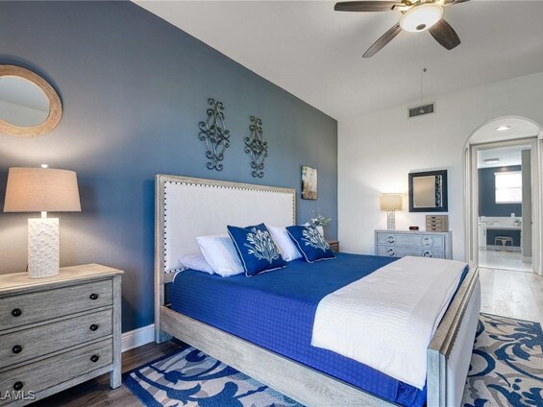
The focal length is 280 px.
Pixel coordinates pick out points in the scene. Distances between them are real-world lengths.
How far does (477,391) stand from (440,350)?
3.48ft

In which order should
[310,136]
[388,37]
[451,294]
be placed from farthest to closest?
[310,136]
[388,37]
[451,294]

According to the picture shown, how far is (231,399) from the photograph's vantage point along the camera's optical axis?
1712 mm

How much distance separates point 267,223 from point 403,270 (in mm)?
1775

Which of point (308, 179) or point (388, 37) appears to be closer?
point (388, 37)

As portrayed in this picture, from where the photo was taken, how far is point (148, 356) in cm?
226

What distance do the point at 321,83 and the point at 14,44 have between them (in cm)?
318

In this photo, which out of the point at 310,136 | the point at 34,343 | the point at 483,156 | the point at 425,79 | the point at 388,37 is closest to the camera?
the point at 34,343

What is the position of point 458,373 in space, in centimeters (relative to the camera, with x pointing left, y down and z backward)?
(-93, 84, -137)

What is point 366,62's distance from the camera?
3.35 meters

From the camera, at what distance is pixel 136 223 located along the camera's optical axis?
2.45 metres

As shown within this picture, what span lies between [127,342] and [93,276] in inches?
37.5

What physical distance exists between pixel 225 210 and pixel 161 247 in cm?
79

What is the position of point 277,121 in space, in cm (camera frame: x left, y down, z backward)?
(-8, -117, -401)

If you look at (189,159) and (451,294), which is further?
(189,159)

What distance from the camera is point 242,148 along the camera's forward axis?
3.45 meters

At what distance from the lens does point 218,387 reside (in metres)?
1.84

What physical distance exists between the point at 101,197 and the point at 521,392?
126 inches

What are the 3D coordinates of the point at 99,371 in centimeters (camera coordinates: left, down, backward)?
(106, 104, -176)

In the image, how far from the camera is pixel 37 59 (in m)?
1.95

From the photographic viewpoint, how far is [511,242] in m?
8.47

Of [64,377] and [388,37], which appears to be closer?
[64,377]

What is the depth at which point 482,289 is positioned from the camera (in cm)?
414
